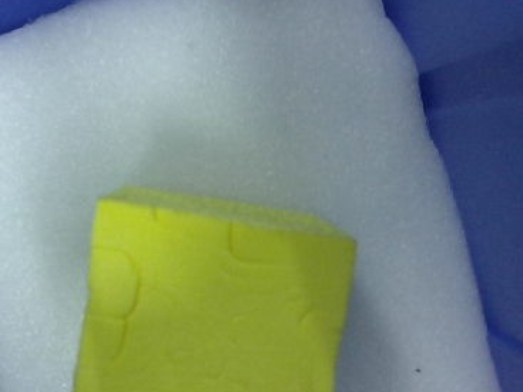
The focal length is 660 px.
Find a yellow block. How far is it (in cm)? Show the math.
Position in the image: (213, 358)
Endpoints: (83, 328), (335, 366)
Size in the image = sqrt((335 - 83)^2 + (366 - 328)^2) = 255 px
Real size: about 6.0 cm
Distance from the camera = focal length * real size / size in the image = 660 * 6.0 / 255 = 15.5 cm
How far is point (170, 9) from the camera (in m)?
0.21
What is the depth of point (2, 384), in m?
0.22
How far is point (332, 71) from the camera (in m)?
0.21
